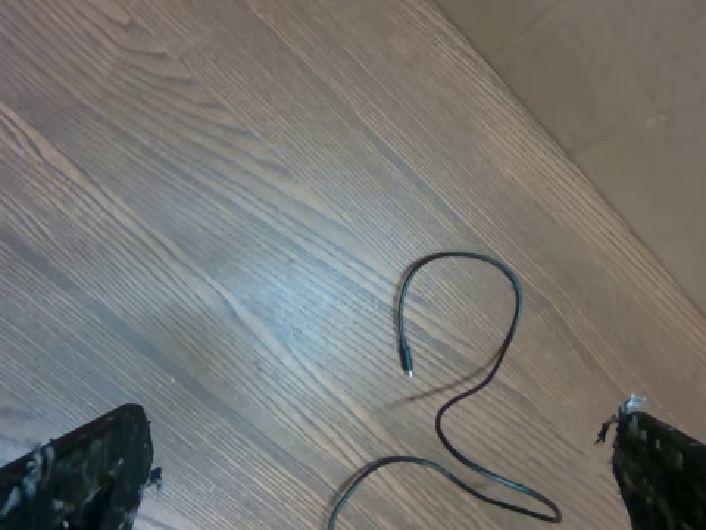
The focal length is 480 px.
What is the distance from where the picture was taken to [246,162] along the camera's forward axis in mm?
443

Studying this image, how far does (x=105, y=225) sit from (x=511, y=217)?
397 millimetres

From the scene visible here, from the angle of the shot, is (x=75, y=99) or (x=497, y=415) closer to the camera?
(x=75, y=99)

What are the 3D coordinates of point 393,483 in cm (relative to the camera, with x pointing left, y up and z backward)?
(-4.0, -21.2, -46.1)

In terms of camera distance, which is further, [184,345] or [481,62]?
[481,62]

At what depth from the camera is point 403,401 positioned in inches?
18.50

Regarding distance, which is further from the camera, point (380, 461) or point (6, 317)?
point (380, 461)

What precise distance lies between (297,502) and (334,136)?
1.126ft

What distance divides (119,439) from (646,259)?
2.102 feet

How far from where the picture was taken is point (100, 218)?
406 mm

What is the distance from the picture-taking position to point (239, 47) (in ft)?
1.470

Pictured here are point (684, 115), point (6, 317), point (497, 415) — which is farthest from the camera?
point (497, 415)

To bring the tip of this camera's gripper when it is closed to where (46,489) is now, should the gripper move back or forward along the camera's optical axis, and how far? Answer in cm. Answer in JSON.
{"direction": "back", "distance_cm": 2.4}

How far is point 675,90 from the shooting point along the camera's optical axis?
40.8 cm

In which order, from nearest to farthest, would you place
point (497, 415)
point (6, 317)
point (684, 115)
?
point (6, 317) < point (684, 115) < point (497, 415)

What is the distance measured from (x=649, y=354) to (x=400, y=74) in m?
0.451

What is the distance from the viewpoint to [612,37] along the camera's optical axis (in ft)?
1.347

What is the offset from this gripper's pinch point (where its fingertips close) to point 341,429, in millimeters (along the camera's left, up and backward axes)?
(16, -120, -355)

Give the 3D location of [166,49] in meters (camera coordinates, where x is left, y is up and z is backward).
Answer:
(0.162, 0.189, -0.430)

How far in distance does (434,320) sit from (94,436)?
0.424m

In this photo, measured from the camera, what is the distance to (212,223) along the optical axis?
1.413 ft

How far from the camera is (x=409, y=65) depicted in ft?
1.636

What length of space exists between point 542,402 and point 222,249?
1.228ft

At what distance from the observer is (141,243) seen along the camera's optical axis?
41.3 centimetres

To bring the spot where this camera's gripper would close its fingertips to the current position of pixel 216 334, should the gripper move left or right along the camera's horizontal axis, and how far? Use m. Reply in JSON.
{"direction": "left", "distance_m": 0.123}

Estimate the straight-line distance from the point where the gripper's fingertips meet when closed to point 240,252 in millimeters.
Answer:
359

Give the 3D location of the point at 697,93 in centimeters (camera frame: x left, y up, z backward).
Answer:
(-30.4, 15.1, -39.6)
